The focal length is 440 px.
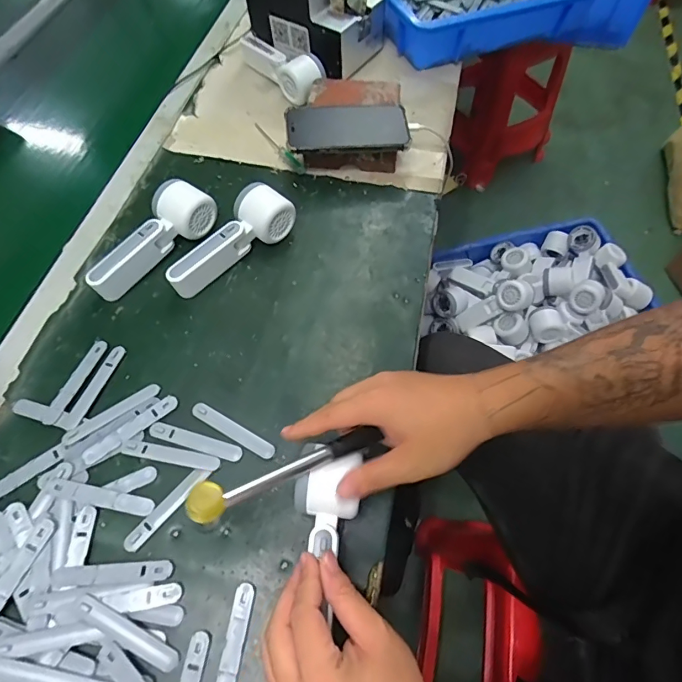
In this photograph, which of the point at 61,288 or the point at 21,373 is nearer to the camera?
the point at 21,373

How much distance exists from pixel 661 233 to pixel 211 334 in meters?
1.65

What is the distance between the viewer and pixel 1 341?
0.50 metres

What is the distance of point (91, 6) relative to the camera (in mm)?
1591

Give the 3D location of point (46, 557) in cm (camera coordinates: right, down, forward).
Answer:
(-24.9, 18.3, 38.7)

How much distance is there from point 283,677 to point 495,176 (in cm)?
158.1

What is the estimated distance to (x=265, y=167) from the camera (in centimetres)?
61.4

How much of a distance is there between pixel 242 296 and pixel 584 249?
0.84 meters

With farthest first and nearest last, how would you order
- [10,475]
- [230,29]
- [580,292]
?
[580,292], [230,29], [10,475]

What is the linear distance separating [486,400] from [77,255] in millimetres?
503

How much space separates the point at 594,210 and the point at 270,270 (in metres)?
1.57

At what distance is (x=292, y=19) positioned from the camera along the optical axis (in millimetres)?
650

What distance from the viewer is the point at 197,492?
306 mm

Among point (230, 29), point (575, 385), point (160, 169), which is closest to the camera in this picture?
point (575, 385)

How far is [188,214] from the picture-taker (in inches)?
20.62

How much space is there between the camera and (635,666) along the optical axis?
13.37 inches

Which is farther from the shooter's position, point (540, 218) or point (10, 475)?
point (540, 218)

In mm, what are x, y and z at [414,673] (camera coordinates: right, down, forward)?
(51, 229, 310)

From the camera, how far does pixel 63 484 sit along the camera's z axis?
41.3 cm

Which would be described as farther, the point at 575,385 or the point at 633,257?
the point at 633,257

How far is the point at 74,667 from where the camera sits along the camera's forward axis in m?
0.35

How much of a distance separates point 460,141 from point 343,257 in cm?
115.2

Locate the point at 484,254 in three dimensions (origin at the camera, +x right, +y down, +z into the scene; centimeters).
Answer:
(34.4, -20.7, 103.6)
